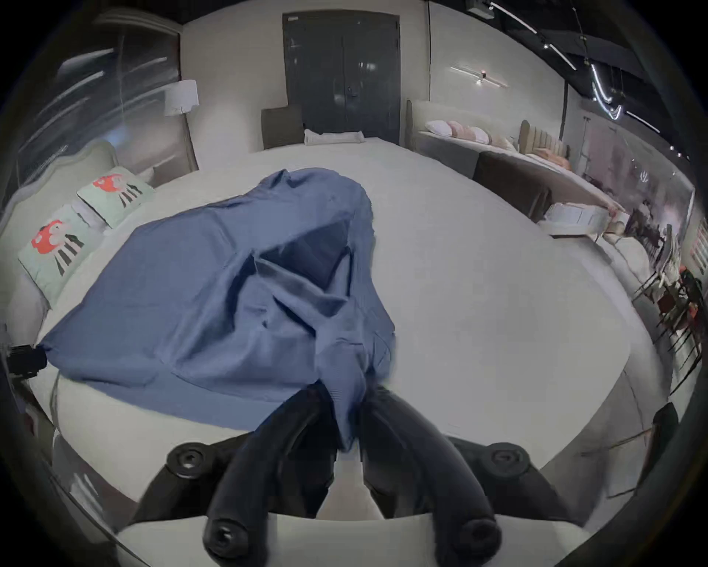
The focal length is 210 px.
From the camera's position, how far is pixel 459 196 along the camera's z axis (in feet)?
1.232

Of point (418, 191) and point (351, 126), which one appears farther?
point (351, 126)

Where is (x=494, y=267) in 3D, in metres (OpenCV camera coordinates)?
(0.169, -0.020, 0.215)

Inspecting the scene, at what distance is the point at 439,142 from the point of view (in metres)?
1.781

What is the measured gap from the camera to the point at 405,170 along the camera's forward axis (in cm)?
50.6

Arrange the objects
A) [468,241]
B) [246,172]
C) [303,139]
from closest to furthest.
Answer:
[468,241]
[246,172]
[303,139]

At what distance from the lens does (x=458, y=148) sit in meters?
1.514

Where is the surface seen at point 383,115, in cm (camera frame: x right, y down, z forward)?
(39.1, -223.4, 216.8)

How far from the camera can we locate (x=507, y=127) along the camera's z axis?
2139 mm

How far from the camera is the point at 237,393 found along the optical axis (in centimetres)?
12.9

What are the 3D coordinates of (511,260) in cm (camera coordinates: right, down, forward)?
(20.8, -3.3, 22.5)

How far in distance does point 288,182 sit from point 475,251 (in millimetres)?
372

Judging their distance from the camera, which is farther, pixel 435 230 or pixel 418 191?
pixel 418 191

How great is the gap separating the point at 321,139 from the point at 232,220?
0.853m

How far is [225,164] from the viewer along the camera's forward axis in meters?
0.891

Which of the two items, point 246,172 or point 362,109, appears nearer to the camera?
point 246,172

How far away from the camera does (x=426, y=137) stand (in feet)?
6.523

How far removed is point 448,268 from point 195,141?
3203 mm

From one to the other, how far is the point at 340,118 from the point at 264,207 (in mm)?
2678

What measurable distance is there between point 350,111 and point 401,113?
70.5 cm

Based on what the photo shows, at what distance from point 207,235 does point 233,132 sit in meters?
2.712

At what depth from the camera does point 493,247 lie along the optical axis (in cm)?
24.4

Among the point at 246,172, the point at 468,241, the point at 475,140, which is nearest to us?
the point at 468,241
